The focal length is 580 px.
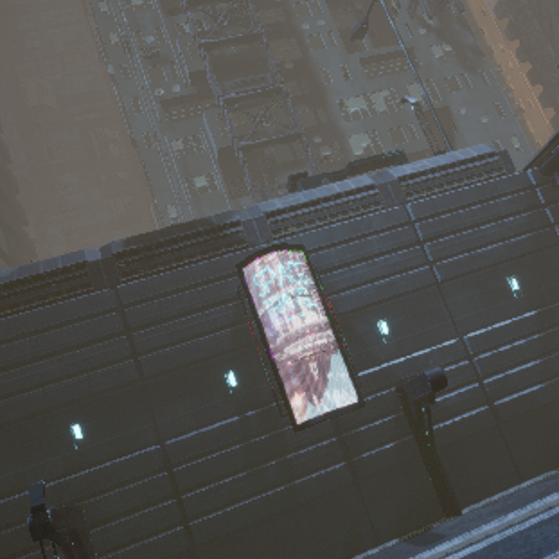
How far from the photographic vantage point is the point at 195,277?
22085mm

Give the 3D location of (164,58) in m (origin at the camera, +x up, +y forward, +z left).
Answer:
(15.32, 42.41, 7.83)

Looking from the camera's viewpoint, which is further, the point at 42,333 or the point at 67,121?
the point at 67,121

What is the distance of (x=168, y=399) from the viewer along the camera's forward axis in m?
20.7

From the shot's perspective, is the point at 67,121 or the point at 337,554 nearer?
the point at 337,554

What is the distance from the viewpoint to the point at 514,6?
58656 mm

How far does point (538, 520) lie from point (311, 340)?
10.1 metres

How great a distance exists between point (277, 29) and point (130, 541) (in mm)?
37050

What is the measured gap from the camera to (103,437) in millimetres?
20102

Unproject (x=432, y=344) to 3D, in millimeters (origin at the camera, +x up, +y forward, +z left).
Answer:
(-2630, 22242, -6127)

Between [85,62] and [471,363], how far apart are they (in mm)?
74092

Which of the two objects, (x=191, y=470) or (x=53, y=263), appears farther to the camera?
(x=53, y=263)

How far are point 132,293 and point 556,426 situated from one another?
17.0m

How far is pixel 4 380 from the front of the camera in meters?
20.3

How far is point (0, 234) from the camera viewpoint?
1567 inches

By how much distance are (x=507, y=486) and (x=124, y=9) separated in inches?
1586

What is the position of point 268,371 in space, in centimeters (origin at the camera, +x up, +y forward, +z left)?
(-342, 2093, 31)

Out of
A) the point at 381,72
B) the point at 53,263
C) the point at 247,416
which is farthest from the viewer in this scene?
the point at 381,72

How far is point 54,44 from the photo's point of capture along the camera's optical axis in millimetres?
83261

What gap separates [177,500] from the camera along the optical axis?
19.7 meters

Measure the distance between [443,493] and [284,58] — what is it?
34.0 metres

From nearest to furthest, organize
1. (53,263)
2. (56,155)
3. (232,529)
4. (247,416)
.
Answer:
(232,529)
(247,416)
(53,263)
(56,155)

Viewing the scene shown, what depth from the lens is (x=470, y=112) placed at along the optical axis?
43.2 m
